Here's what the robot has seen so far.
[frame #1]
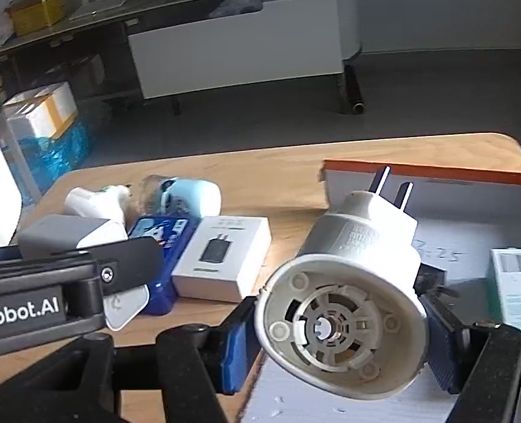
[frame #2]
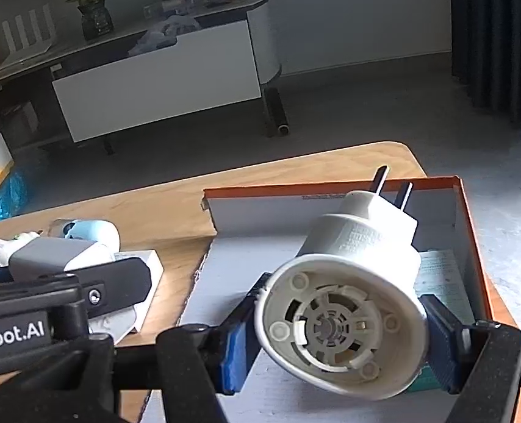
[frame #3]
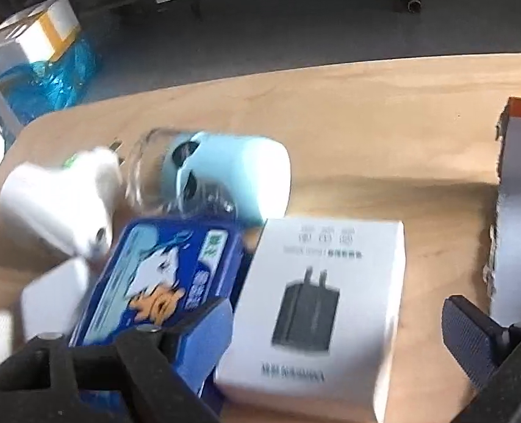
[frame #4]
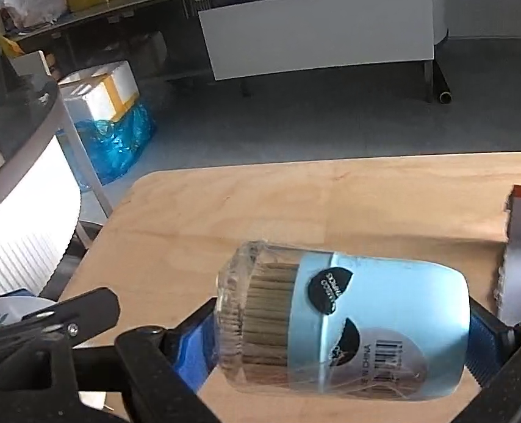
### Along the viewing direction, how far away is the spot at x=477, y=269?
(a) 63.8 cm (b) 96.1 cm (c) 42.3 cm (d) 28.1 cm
d

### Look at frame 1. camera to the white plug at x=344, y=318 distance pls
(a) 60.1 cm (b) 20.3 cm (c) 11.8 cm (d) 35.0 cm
c

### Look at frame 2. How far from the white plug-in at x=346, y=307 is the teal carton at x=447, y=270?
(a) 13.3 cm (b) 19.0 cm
b

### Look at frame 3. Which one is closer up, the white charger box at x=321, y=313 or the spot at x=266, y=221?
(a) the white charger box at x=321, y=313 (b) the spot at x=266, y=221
a

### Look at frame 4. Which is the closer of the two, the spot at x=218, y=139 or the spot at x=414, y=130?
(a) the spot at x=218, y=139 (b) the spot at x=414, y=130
b

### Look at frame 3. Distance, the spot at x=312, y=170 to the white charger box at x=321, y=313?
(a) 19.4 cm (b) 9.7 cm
b

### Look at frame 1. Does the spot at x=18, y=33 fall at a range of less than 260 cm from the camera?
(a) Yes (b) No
a

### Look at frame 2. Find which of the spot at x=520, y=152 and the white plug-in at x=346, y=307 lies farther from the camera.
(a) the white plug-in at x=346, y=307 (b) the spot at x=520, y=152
b

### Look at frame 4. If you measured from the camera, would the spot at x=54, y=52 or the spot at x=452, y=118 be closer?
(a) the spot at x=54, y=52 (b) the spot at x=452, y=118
b

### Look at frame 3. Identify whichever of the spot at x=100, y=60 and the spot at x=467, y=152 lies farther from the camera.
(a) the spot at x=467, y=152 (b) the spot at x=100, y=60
b

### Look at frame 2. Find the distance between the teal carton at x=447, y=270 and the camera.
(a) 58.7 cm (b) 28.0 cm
b

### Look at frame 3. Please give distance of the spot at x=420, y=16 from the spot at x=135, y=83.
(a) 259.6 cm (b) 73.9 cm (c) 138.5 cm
b

